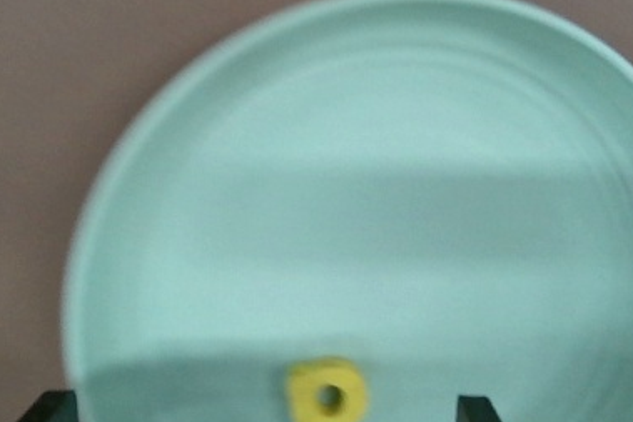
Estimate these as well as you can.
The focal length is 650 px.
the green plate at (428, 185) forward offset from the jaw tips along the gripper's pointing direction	0.048 m
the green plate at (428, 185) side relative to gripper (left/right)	right
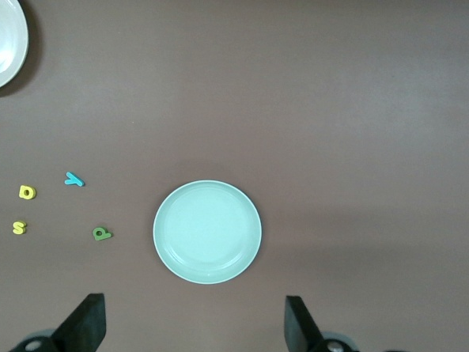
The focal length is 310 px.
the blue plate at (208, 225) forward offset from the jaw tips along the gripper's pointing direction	0.413 m
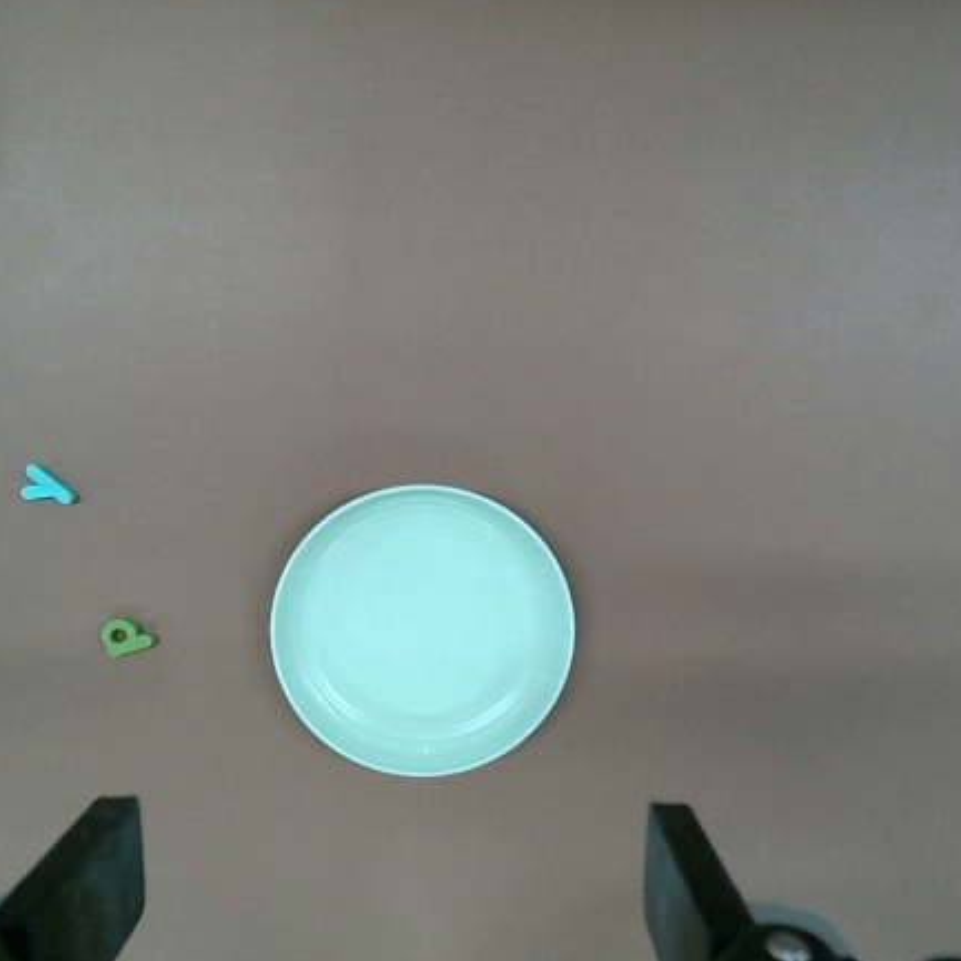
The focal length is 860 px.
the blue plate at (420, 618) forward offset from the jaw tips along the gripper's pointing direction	0.412 m
